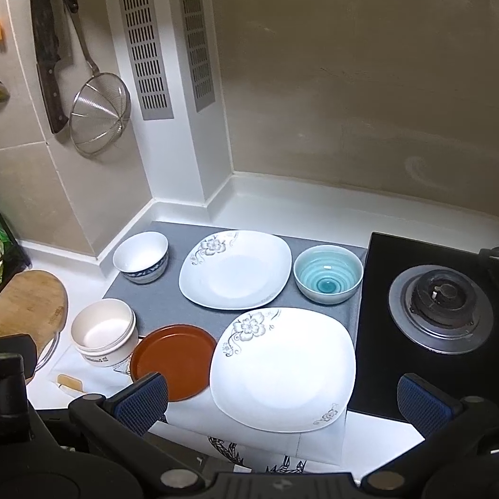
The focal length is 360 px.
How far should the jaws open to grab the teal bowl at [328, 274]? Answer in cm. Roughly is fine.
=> About 12 cm
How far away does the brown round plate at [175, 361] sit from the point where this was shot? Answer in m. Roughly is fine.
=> About 0.52 m
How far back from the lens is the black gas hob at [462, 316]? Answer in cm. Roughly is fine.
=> About 54 cm
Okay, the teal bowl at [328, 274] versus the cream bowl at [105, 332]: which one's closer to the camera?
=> The cream bowl
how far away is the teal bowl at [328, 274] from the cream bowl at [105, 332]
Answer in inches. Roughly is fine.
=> About 16 in
